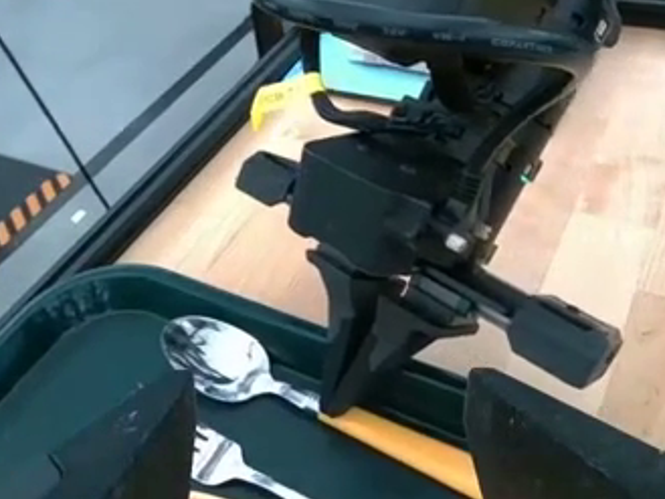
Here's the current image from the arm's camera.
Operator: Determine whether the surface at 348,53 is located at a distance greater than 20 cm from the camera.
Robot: Yes
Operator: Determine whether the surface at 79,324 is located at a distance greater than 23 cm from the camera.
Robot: Yes
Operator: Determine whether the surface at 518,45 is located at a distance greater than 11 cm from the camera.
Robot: Yes
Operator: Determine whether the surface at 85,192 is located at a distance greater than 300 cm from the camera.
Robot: No
